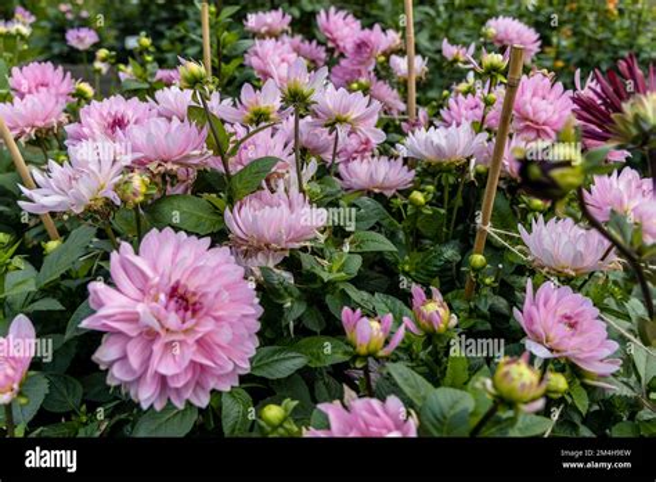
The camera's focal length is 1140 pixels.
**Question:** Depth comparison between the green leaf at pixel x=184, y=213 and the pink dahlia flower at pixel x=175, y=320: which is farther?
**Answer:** the green leaf

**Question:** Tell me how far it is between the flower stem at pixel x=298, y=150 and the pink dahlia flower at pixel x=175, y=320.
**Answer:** around 317 mm

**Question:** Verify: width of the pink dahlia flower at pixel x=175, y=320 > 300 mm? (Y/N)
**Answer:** N

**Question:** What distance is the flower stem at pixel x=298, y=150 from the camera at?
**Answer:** around 1218 mm

